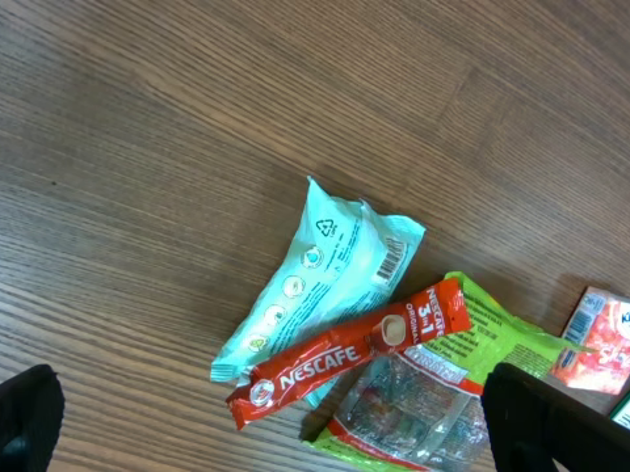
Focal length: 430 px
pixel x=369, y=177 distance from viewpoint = 0.257m
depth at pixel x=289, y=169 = 0.240m
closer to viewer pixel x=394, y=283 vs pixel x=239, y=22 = pixel x=239, y=22
